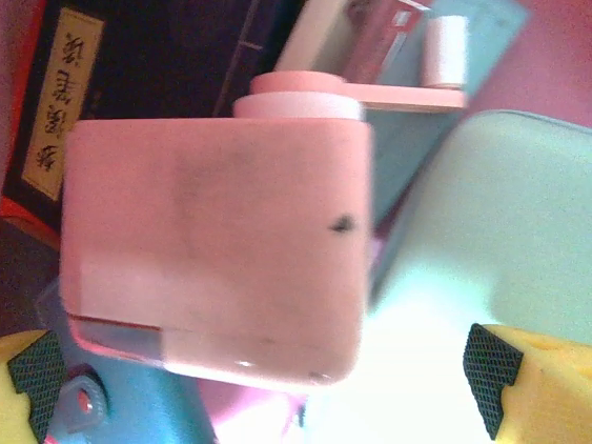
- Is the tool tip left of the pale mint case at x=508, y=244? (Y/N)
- Y.
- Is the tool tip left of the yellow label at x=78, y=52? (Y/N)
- N.
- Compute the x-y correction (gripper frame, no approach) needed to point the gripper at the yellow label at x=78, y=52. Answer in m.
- To line the gripper up with the yellow label at x=78, y=52 in its own frame, it should move 0.087 m to the left and 0.049 m up.
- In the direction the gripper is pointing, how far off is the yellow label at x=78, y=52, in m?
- The approach depth from the fingertips to the yellow label at x=78, y=52 is about 0.137 m.
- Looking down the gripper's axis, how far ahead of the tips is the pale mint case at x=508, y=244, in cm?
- Measured along the approach axis, the fingertips are short of the pale mint case at x=508, y=244 by 2.4 cm.
